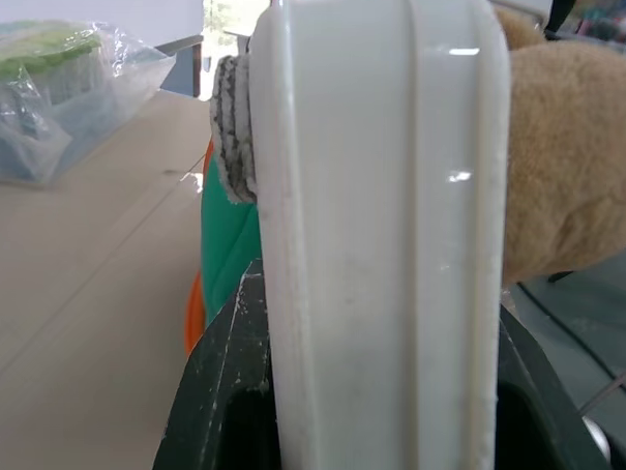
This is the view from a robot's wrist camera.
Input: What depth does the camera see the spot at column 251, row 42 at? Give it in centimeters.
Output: Depth: 6 cm.
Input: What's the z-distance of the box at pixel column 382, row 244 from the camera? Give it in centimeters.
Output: Close to 6 cm.
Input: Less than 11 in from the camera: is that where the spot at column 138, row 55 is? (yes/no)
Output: No.
